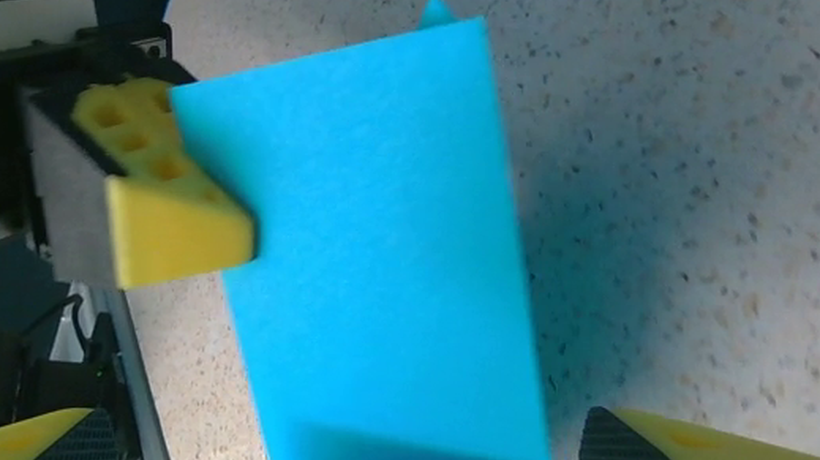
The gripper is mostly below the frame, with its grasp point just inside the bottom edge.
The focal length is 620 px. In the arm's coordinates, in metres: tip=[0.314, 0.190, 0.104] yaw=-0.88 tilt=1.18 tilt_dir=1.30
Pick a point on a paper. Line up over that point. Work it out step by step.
Paper: pixel (379, 310)
Where the gripper would land: (684, 448)
Error right in the image ≈ -0.032 m
Error up in the image ≈ 0.030 m
Image right, in the arm's axes = (cos(yaw), sin(yaw)) = (cos(-0.88), sin(-0.88)) = (0.637, -0.771)
Image up, in the arm's axes = (-sin(yaw), cos(yaw)) = (0.771, 0.637)
Move = error right × image right + error up × image up = -0.032 × (0.637, -0.771) + 0.030 × (0.771, 0.637) = (0.003, 0.044) m
Target = tip + move = (0.314, 0.190) + (0.003, 0.044) = (0.317, 0.234) m
Length of the move = √(0.003² + 0.044²) = 0.044 m
Lined up before the move (within 0.02 m)? 0.044 ≥ 0.02, so no
